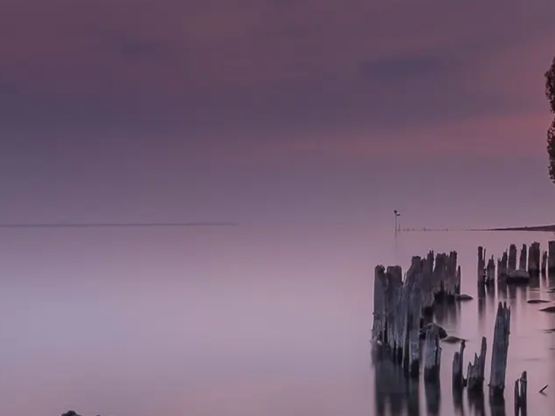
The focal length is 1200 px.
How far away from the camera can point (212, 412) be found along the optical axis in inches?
717

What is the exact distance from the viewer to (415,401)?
1805cm

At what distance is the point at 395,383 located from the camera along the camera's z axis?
790 inches

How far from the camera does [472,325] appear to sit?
29670mm

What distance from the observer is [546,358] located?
21629mm

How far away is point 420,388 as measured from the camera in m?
19.0

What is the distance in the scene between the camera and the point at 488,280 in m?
43.1

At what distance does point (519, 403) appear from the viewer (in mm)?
16231
